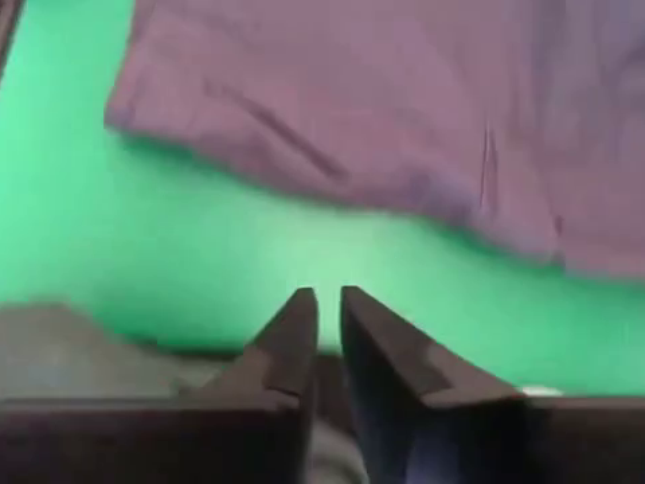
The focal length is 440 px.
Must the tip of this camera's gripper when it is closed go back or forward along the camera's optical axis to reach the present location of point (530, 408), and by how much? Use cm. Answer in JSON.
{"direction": "back", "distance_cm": 7.0}

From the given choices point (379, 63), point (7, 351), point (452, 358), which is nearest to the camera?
point (452, 358)

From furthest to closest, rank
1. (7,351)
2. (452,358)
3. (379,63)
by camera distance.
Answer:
1. (379,63)
2. (7,351)
3. (452,358)

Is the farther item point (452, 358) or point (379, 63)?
point (379, 63)

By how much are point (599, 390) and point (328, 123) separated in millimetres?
285

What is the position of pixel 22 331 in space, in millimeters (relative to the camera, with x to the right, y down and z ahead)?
(-170, 51, 231)

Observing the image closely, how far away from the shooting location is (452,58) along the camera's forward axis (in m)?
0.323

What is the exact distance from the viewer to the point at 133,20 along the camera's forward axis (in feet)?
0.924

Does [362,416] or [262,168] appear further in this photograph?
[262,168]

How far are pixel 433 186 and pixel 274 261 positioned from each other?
4.57 inches

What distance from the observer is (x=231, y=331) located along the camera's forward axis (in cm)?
28.5

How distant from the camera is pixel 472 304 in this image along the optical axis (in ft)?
1.078

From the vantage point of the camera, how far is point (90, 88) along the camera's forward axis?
28.1 cm

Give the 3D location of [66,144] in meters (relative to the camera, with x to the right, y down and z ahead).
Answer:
(-0.170, -0.065, 0.274)

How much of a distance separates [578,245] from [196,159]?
281 millimetres

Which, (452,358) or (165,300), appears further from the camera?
(165,300)

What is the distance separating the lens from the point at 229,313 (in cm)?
28.6

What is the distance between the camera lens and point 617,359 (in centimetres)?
35.2

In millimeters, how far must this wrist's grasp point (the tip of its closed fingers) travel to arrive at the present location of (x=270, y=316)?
188

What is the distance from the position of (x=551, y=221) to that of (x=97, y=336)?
30.8 cm

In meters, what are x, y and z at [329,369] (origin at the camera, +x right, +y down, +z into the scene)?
(0.004, 0.082, 0.281)

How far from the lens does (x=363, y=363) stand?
0.087m

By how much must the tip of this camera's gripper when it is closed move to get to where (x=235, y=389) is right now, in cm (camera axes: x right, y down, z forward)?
(-1.3, 0.2, -5.0)

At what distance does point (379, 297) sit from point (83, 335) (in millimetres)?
193

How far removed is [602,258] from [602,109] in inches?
4.52

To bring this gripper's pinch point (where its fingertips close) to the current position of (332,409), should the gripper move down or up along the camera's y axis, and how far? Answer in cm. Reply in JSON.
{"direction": "down", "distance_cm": 8.2}

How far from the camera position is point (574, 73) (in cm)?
34.6
